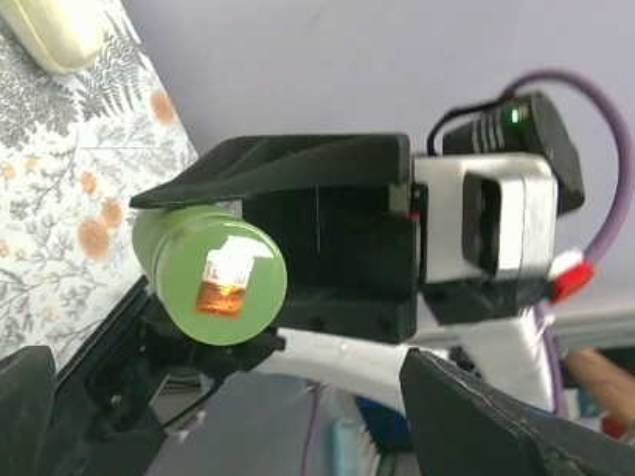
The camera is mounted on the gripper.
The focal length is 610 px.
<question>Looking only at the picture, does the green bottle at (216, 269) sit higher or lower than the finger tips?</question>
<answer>higher</answer>
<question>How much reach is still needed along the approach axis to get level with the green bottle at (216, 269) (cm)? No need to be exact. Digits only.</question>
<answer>7</answer>
